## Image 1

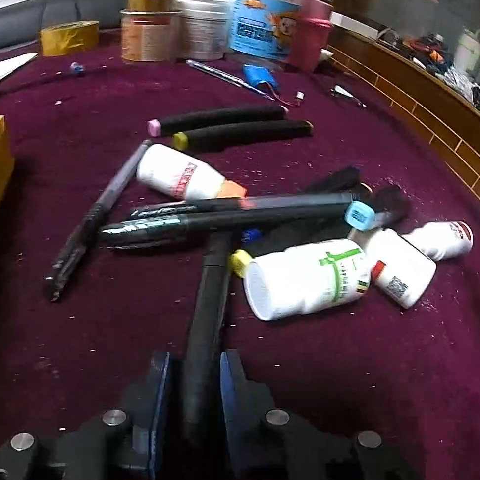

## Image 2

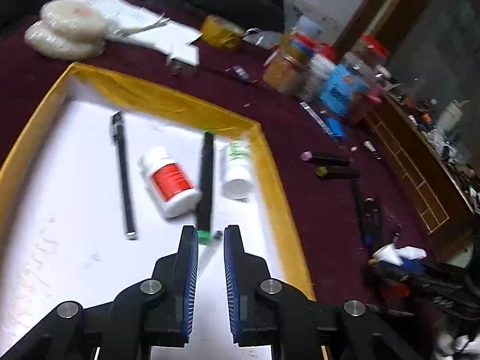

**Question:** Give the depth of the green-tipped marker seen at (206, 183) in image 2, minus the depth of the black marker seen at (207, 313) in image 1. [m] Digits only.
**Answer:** 0.121

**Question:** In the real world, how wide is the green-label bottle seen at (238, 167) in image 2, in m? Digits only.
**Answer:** 0.027

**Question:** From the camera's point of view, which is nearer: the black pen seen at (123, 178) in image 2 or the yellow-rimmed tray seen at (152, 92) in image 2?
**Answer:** black pen

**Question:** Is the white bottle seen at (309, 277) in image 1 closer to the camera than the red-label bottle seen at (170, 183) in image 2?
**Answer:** yep

